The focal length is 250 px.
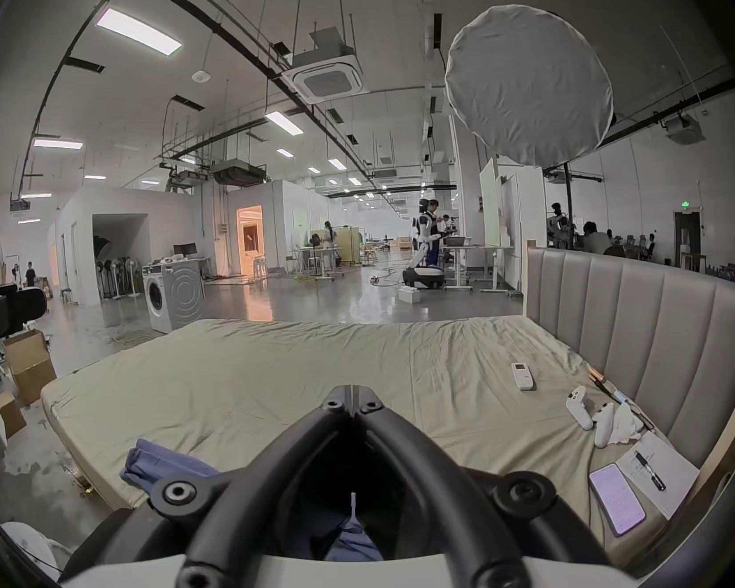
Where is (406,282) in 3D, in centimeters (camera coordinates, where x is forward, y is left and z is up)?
(426.0, -66.3, 19.0)

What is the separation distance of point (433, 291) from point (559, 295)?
3.338m

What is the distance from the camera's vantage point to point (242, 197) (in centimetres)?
706.7

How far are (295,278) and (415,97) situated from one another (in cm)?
607.0

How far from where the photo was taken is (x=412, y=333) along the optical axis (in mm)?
1091

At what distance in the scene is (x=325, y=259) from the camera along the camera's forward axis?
684.5 cm

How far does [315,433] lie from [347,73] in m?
3.893

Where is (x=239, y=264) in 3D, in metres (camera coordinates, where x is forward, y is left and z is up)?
(7.321, 4.098, 0.930)

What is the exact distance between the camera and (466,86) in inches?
34.92

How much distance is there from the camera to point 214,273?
22.681 feet

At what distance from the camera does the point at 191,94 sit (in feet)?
12.693

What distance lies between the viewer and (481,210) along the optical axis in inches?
212.74

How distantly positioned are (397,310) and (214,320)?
2.229 m

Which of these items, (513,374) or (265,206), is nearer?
(513,374)

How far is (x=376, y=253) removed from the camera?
7.469 m

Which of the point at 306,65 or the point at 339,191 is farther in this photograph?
the point at 339,191

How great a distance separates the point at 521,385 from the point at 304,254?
695.7 cm

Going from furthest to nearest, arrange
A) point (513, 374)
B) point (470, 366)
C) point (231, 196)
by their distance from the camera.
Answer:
point (231, 196)
point (470, 366)
point (513, 374)

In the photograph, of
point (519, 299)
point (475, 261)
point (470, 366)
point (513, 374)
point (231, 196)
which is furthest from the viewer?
point (231, 196)

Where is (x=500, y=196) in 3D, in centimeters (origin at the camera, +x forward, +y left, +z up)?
(361.8, -223.9, 157.8)

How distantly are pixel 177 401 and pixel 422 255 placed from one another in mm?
4042

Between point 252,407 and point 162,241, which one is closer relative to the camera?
point 252,407

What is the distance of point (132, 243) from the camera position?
5.110m
